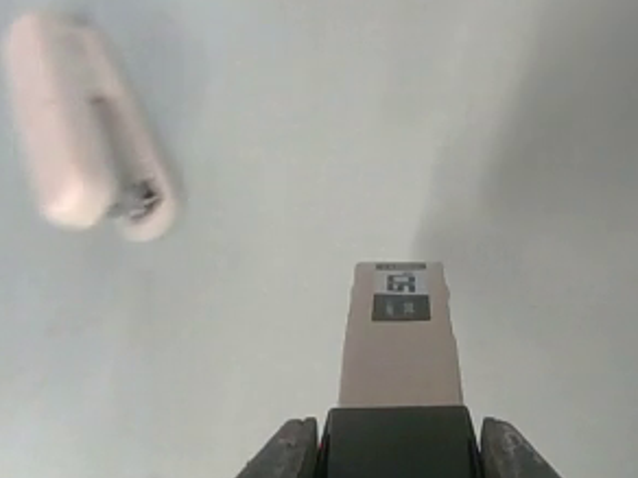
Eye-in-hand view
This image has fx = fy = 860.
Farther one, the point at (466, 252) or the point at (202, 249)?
The farther one is the point at (202, 249).

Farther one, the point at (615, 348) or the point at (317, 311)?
The farther one is the point at (317, 311).

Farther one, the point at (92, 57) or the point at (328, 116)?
The farther one is the point at (92, 57).

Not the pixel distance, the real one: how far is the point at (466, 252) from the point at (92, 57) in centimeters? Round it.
Approximately 19 centimeters.

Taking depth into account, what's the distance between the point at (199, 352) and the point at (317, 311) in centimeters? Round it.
6 centimeters

